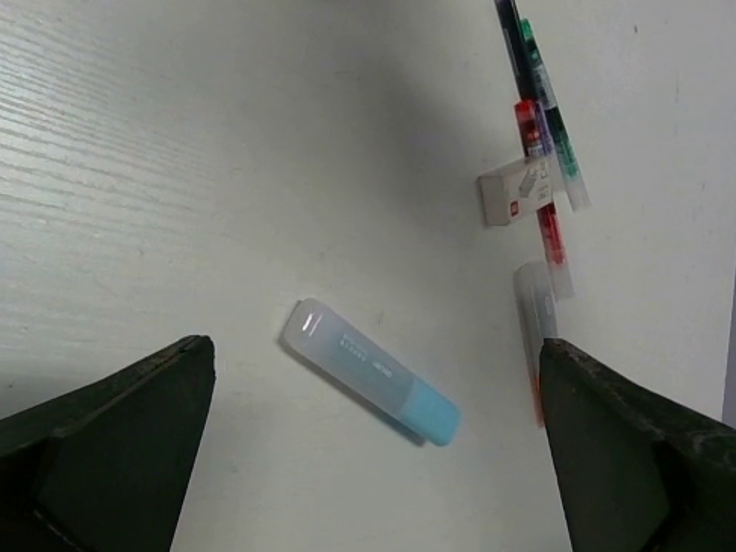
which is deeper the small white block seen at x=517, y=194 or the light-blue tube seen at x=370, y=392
small white block

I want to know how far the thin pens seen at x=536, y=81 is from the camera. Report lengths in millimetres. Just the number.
377

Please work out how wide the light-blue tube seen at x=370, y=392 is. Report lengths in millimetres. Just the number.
23

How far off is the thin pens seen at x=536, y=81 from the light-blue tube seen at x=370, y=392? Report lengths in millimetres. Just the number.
229

